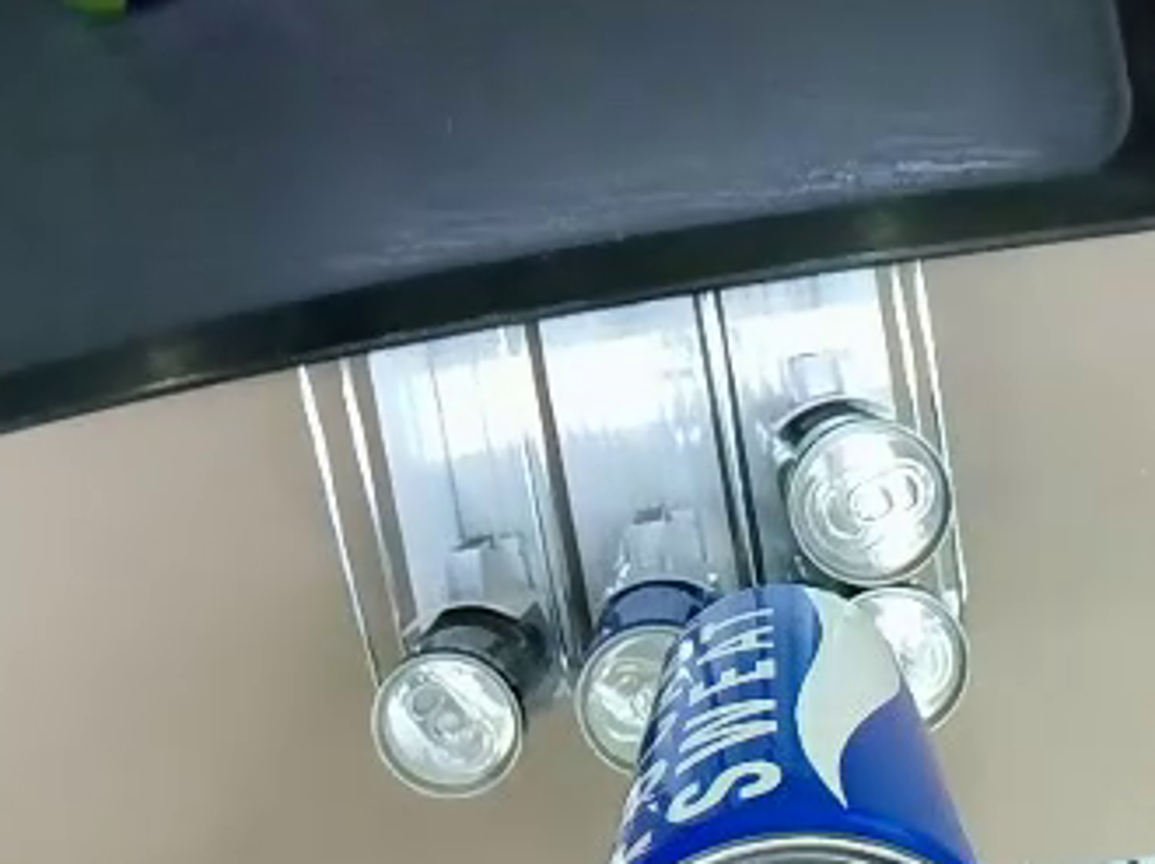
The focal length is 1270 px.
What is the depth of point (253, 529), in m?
0.531
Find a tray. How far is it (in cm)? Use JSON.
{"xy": [554, 22], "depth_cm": 30.9}
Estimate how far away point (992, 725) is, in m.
0.552
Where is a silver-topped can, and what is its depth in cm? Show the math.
Location: (859, 473)
Opposite edges: (849, 401), (885, 582)
Size in the image = √((885 − 849)² + (582 − 401)²) = 185 px
Physical size ≈ 5.8 cm
Distance from the camera = focal length × physical size / size in the image = 1270 × 5.8 / 185 = 39.8 cm
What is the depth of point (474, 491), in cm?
52.2
